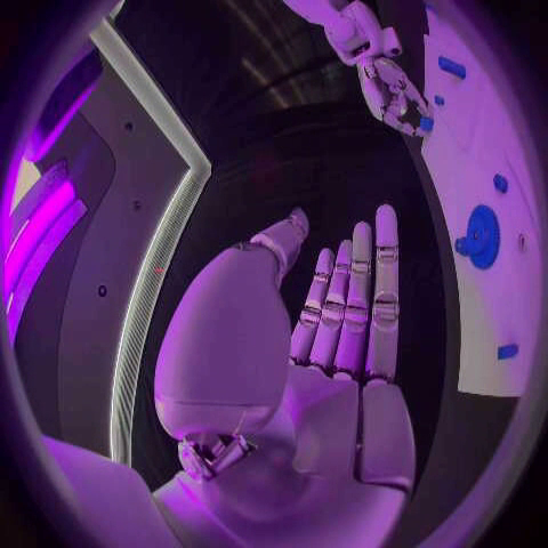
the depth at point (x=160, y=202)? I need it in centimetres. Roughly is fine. 109 centimetres
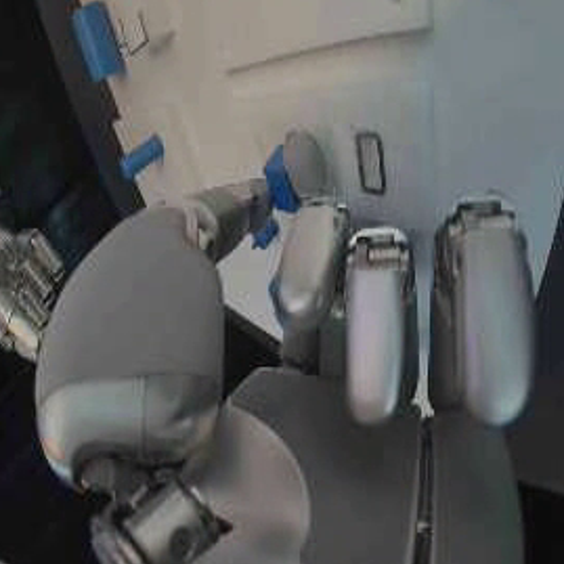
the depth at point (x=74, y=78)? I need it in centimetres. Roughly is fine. 32 centimetres
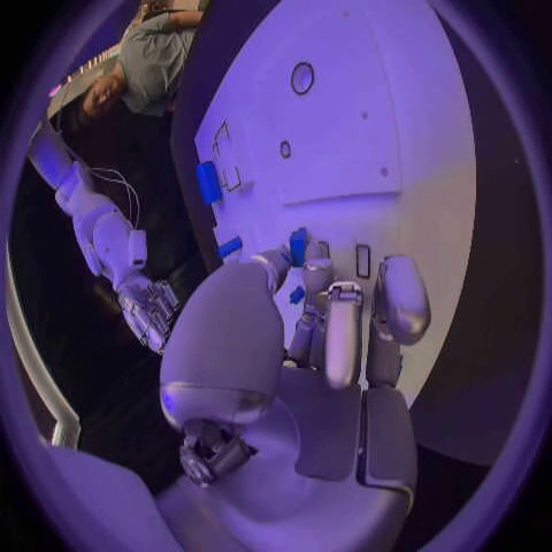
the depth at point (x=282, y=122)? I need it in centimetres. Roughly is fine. 11 centimetres
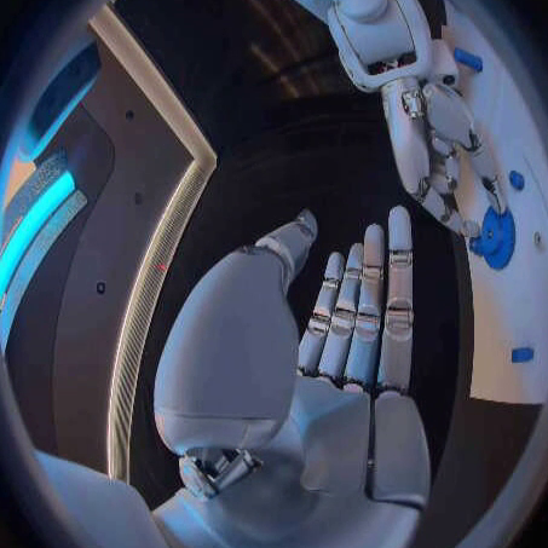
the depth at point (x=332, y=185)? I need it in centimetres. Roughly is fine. 76 centimetres
